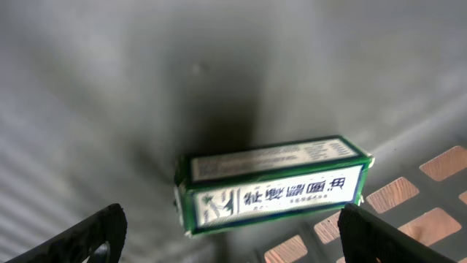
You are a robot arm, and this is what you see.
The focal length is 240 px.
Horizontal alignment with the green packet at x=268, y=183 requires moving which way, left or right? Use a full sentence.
To reach the green packet at x=268, y=183, the hand has to go right.
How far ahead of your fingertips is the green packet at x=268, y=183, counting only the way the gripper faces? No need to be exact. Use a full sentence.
The remaining forward travel before the fingers are even with the green packet at x=268, y=183 is 2 cm.
